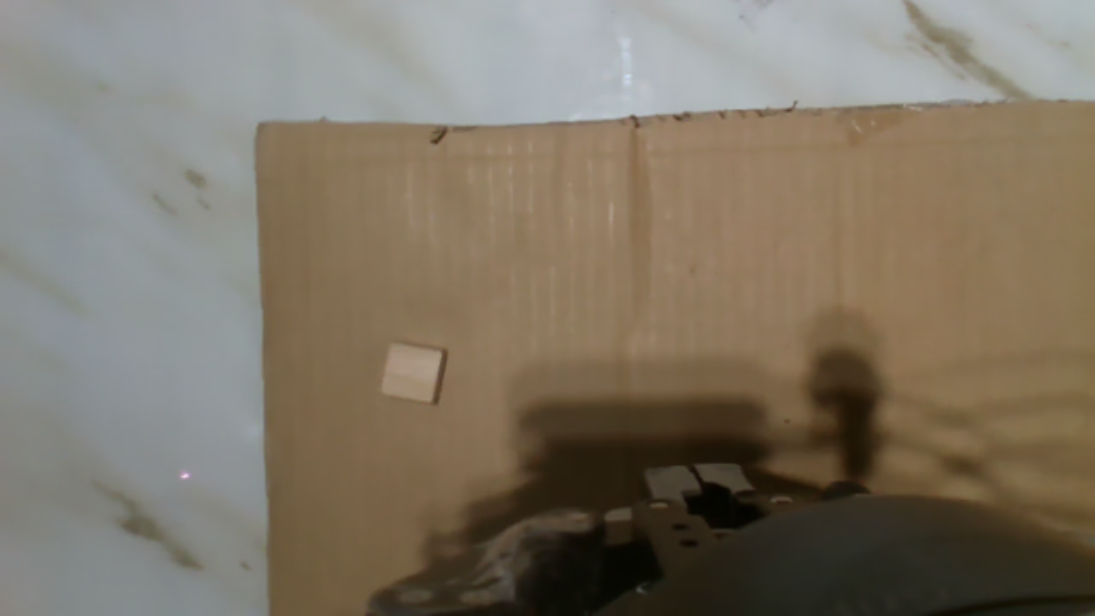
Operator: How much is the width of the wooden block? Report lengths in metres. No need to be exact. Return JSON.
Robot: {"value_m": 0.02}
